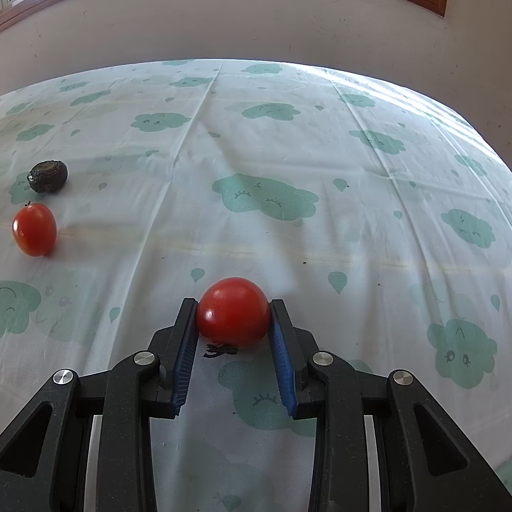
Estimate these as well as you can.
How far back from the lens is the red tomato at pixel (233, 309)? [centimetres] Its depth is about 10.2 centimetres.
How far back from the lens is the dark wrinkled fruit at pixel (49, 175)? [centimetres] Its depth is about 17.7 centimetres.
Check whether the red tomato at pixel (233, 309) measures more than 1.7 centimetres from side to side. yes
